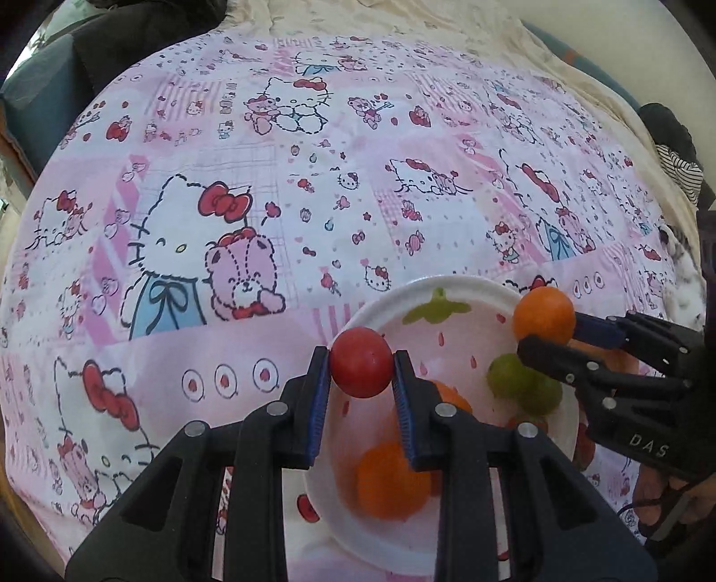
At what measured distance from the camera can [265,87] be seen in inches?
9.70

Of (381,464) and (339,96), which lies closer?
(381,464)

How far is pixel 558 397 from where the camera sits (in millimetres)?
148

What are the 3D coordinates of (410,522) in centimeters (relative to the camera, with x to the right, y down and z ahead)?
(3.1, 14.3, 12.0)

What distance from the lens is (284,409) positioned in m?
0.074

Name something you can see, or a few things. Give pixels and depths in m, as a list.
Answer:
- white plate [470, 291]: 0.175 m
- pink Hello Kitty cloth [313, 202]: 0.187 m
- small red round fruit [361, 368]: 0.102 m

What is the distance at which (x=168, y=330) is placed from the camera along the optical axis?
12.5cm

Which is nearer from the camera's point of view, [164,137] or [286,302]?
[286,302]

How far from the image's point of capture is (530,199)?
227 mm

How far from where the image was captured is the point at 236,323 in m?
0.138

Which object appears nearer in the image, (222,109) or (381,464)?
(381,464)

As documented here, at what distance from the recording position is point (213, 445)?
61 mm

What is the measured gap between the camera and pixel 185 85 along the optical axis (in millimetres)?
208

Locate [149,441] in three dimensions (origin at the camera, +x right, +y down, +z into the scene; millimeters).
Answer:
(-123, 90, 106)

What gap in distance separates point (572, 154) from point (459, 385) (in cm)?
42.8

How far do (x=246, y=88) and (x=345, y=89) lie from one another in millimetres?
116

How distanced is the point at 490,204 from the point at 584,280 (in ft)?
0.422

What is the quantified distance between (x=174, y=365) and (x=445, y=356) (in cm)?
16.8
